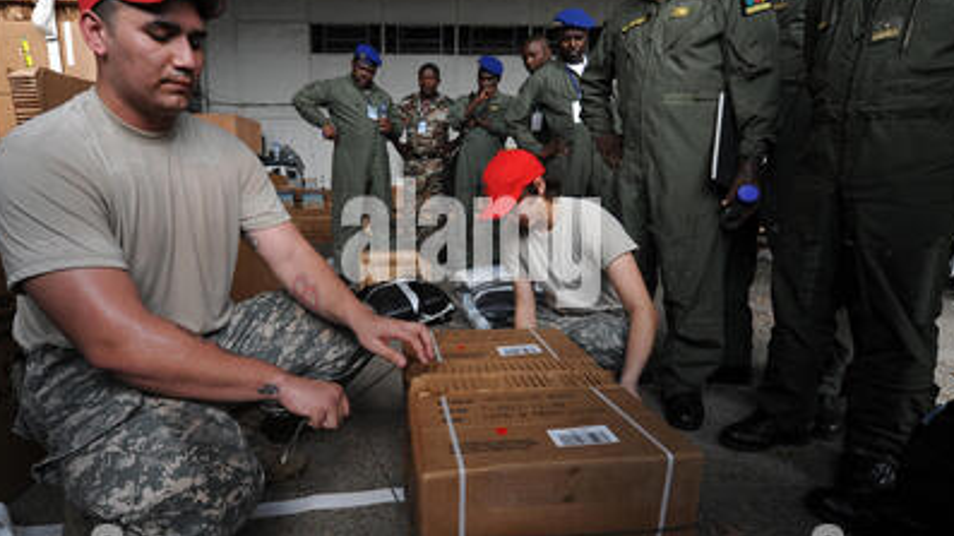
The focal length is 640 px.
(1) At what distance from the camera does the black boot at pixel (854, 489) appear?
Solution: Around 1.21 m
(2) Could you estimate how far the cardboard box at pixel (549, 501) is from the camera?
Solution: Around 0.78 m
(3) What's the depth of point (935, 457) in this frame?
Solution: Around 1.02 m
